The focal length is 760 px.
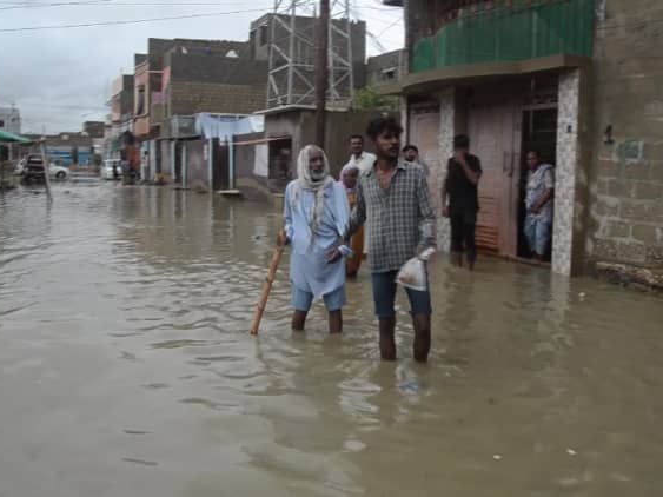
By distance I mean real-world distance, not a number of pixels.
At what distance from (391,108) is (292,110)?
403 cm

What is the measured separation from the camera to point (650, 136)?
748 centimetres

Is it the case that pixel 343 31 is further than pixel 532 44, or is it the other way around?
pixel 343 31

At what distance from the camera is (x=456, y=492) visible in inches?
123

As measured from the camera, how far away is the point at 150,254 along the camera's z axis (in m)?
10.4

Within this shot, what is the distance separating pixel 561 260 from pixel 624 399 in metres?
4.51

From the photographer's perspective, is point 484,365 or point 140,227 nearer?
point 484,365

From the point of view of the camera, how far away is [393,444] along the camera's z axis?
11.9 ft

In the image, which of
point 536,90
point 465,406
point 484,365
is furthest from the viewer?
point 536,90

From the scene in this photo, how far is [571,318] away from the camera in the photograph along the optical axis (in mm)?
6399

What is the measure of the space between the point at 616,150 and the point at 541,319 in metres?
2.56

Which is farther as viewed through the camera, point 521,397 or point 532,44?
point 532,44

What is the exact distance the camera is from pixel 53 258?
9.97 metres

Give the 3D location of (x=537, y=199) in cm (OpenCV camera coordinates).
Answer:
(242, -57, 886)

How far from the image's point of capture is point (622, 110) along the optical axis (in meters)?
7.79

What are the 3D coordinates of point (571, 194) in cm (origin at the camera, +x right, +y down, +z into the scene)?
(266, -59, 835)

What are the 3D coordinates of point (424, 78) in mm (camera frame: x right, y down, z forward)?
(1199, -2192, 9754)

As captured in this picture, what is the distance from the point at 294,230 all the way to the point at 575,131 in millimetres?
4116

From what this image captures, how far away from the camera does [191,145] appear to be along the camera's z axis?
33.8 metres

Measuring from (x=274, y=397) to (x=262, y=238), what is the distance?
332 inches

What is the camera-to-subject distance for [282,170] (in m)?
21.2

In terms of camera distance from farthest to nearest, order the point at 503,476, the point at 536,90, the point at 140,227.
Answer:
1. the point at 140,227
2. the point at 536,90
3. the point at 503,476

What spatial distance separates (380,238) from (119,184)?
118 ft
